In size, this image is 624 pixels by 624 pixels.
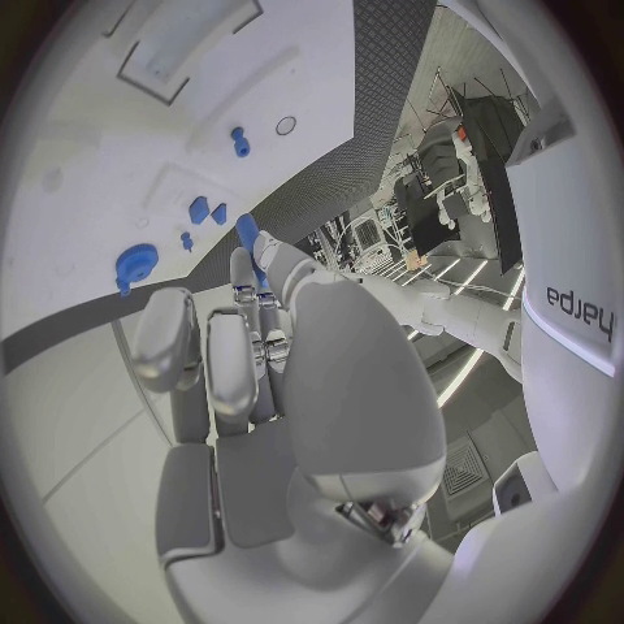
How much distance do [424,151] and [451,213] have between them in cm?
94.1

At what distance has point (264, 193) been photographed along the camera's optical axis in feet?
0.81

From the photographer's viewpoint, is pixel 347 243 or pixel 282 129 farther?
pixel 347 243

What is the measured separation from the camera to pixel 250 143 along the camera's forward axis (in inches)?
5.57

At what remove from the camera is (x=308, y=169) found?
0.25m

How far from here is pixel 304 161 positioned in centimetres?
22.1

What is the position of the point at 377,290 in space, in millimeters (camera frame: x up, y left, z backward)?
(39, -169, -396)

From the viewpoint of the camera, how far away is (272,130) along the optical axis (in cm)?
14.0

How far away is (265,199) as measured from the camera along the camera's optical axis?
10.82 inches

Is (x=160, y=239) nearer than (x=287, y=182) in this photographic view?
Yes

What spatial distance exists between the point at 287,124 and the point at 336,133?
0.08 meters

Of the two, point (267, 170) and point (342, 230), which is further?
point (342, 230)

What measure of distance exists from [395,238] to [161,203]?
3964 millimetres

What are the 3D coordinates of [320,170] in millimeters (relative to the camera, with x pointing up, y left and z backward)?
(199, -25, -272)

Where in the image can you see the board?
[78, 156]

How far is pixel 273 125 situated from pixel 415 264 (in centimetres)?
418.5

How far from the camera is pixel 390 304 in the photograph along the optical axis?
0.39 metres

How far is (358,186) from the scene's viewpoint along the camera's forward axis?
420 mm
